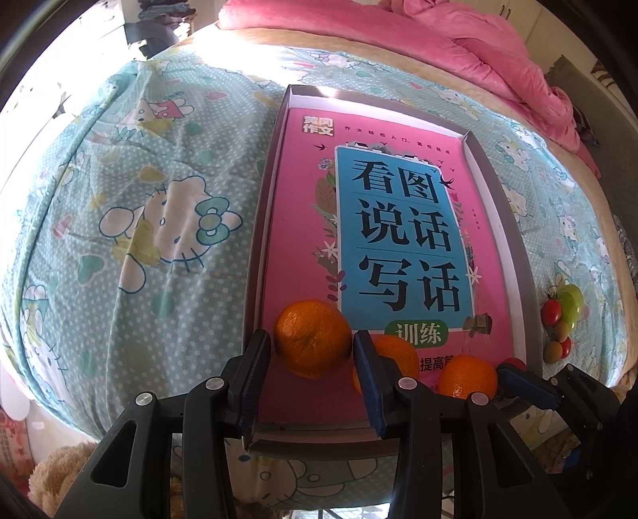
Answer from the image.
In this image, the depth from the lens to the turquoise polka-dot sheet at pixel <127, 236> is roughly 15 cm.
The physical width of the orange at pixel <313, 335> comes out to 4 cm.
